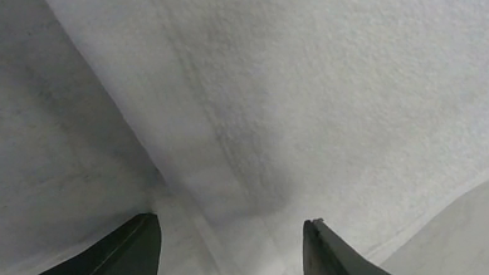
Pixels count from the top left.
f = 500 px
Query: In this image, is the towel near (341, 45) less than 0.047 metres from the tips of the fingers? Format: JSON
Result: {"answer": false}
